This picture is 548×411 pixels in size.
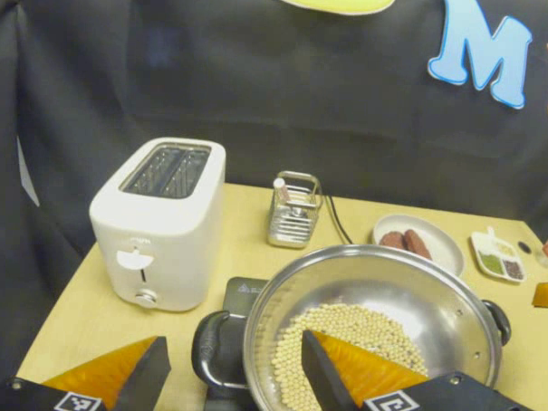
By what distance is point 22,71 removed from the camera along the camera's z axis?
0.390 m

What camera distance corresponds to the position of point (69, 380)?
73 millimetres

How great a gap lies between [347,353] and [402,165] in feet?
2.061

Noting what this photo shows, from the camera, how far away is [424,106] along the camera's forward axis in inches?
22.14

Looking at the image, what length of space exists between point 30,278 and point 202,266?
55.9cm

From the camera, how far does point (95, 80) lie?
1.532 feet

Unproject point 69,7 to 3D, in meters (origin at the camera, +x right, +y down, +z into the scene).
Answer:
(-0.408, -0.478, 0.348)

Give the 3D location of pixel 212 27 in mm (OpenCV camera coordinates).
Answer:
(-105, -386, 446)

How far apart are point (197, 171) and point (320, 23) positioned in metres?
0.412

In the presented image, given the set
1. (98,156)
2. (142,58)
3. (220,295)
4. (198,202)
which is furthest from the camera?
(98,156)

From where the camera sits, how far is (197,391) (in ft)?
0.830

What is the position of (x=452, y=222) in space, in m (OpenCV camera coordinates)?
(0.470, 0.051, 0.655)

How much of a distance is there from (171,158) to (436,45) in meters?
0.608

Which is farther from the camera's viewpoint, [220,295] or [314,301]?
[220,295]

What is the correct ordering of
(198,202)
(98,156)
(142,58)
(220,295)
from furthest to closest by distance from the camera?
(98,156) > (142,58) > (220,295) > (198,202)

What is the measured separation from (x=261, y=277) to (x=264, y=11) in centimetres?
54.2

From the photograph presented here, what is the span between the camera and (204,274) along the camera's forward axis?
0.332 metres

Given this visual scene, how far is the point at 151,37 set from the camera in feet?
1.442

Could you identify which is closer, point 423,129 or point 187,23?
point 187,23

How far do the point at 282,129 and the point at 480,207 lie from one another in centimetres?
65.6

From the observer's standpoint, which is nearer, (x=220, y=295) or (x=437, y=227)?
(x=220, y=295)

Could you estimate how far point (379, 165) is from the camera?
2.135 feet

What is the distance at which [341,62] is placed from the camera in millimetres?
507
